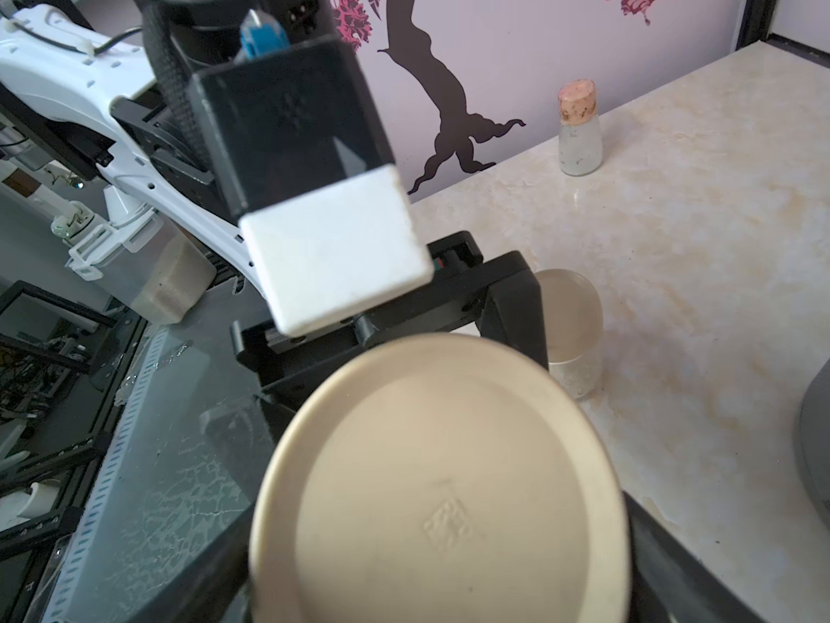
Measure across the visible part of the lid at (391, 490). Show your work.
Physical size ≈ 8.0 cm
Edges: (260, 490), (620, 490)
Apparent size = 620 − 260 = 360 px
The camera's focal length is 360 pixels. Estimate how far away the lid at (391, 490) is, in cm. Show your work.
Distance from the camera = focal length × physical size ÷ apparent size = 360 × 8.0 ÷ 360 = 8.0 cm
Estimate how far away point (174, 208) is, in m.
0.386
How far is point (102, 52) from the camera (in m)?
0.256
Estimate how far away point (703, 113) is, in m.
0.550
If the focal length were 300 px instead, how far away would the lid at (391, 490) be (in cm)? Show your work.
Distance from the camera = focal length × physical size ÷ apparent size = 300 × 8.0 ÷ 360 = 6.7 cm
